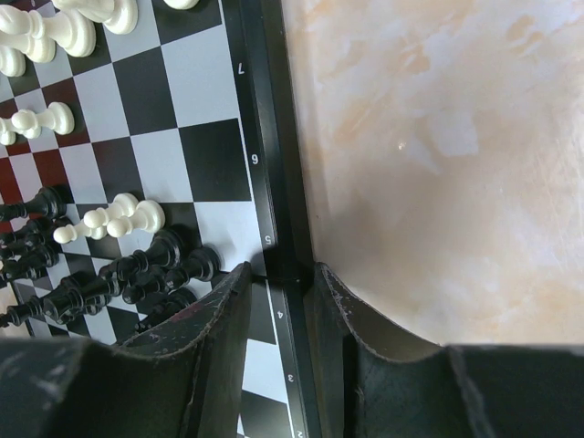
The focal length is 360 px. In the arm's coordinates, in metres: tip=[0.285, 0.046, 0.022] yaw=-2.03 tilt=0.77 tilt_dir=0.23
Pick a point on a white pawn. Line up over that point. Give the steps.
White pawn: pixel (149, 216)
Where the gripper would land: (283, 270)
Offset right in the image ≈ -0.066 m
Offset up in the image ≈ 0.015 m
Image right, in the arm's axes = (cos(yaw), sin(yaw)) = (cos(-2.03), sin(-2.03)) = (-0.443, -0.896)
Image up, in the arm's axes = (-sin(yaw), cos(yaw)) = (0.896, -0.443)
Move = offset right × image right + offset up × image up = -0.066 × (-0.443, -0.896) + 0.015 × (0.896, -0.443) = (0.043, 0.052) m
Target = tip + move = (0.285, 0.046) + (0.043, 0.052) = (0.328, 0.098) m
Distance to move = √(0.043² + 0.052²) = 0.067 m
Lined up before the move (within 0.02 m)? 0.067 ≥ 0.02, so no
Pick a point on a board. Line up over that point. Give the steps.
Board: pixel (152, 100)
Where the gripper would land: (283, 270)
Offset right in the image ≈ -0.063 m
Offset up in the image ≈ 0.066 m
Image right, in the arm's axes = (cos(yaw), sin(yaw)) = (cos(-2.03), sin(-2.03)) = (-0.443, -0.896)
Image up, in the arm's axes = (-sin(yaw), cos(yaw)) = (0.896, -0.443)
Move = offset right × image right + offset up × image up = -0.063 × (-0.443, -0.896) + 0.066 × (0.896, -0.443) = (0.087, 0.027) m
Target = tip + move = (0.285, 0.046) + (0.087, 0.027) = (0.372, 0.073) m
Distance to move = √(0.087² + 0.027²) = 0.091 m
Lined up before the move (within 0.02 m)? 0.091 ≥ 0.02, so no
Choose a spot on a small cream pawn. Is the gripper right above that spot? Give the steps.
Small cream pawn: pixel (67, 233)
Where the gripper would land: (283, 270)
Offset right in the image ≈ -0.114 m
Offset up in the image ≈ 0.002 m
Image right, in the arm's axes = (cos(yaw), sin(yaw)) = (cos(-2.03), sin(-2.03)) = (-0.443, -0.896)
Image up, in the arm's axes = (-sin(yaw), cos(yaw)) = (0.896, -0.443)
Move = offset right × image right + offset up × image up = -0.114 × (-0.443, -0.896) + 0.002 × (0.896, -0.443) = (0.052, 0.101) m
Target = tip + move = (0.285, 0.046) + (0.052, 0.101) = (0.337, 0.147) m
Distance to move = √(0.052² + 0.101²) = 0.114 m
Lined up (within 0.02 m)? 0.114 ≥ 0.02, so no
